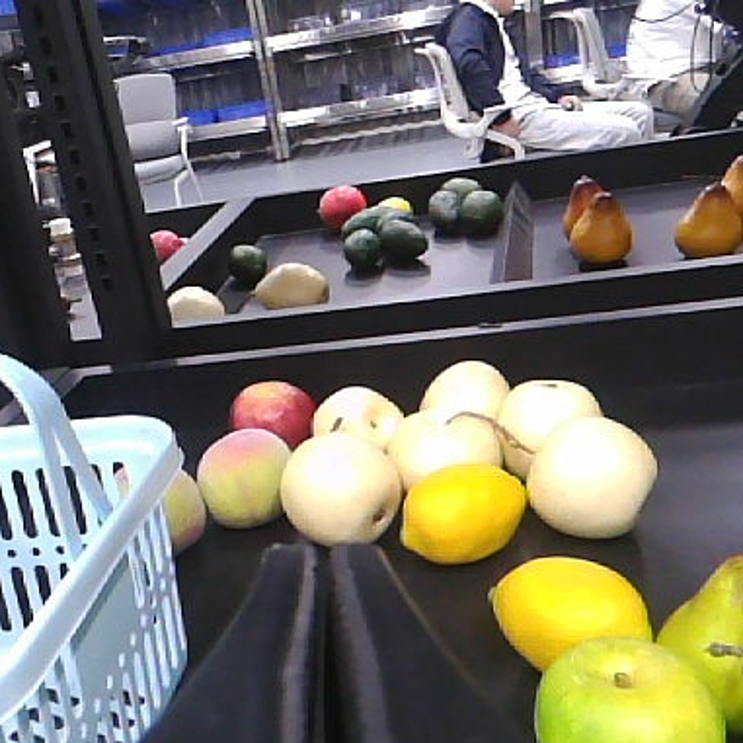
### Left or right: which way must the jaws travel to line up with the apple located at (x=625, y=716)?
Going by the photo, right.

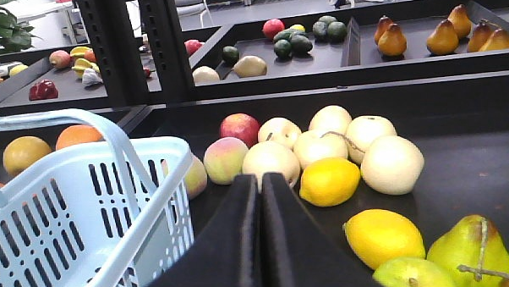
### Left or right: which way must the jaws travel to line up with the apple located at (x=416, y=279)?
Going by the photo, right.

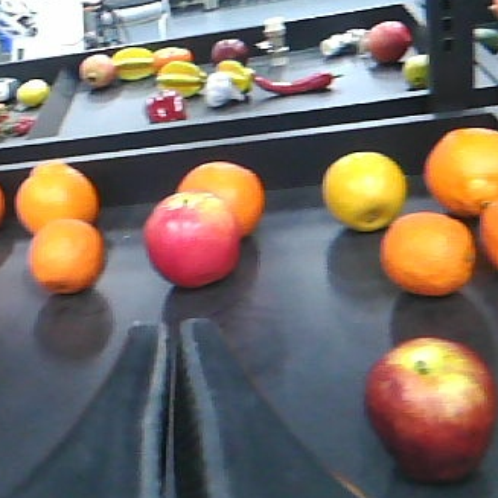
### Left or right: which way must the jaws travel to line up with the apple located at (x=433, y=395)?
Going by the photo, right.

